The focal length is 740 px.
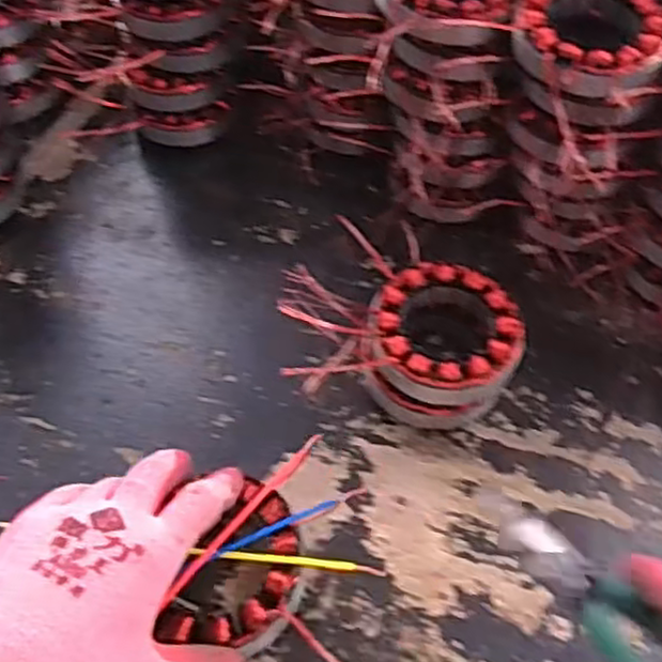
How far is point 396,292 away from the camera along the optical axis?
1.453 feet

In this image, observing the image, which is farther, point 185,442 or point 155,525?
point 185,442

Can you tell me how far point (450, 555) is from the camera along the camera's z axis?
418 millimetres

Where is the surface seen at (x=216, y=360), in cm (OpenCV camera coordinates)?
(-7.4, 1.7, 49.2)

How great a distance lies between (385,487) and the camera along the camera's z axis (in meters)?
0.441

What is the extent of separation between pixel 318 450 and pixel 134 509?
0.431 ft

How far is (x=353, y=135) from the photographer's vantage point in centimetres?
55.7

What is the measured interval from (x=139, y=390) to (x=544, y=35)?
32.6 cm

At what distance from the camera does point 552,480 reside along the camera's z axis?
44.0cm

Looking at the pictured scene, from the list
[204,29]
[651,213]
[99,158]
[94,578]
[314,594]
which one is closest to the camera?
[94,578]

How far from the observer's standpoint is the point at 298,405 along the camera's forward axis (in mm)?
474

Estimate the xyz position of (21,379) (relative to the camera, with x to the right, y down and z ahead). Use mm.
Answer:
(-194, 27, 483)

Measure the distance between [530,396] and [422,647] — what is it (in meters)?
0.160

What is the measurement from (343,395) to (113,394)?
0.144 m

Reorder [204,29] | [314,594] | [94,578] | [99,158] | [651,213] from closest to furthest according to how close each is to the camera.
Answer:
[94,578]
[314,594]
[651,213]
[204,29]
[99,158]

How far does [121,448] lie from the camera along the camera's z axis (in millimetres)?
459

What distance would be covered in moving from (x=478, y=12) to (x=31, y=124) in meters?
0.390

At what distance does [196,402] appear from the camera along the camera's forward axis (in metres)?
0.477

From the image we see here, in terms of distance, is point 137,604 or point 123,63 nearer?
point 137,604

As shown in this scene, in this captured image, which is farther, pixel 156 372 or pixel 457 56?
pixel 156 372

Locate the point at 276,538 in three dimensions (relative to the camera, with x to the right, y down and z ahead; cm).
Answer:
(-2.7, 10.2, 39.4)

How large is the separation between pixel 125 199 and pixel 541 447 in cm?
35.3

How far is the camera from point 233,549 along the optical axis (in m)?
0.390
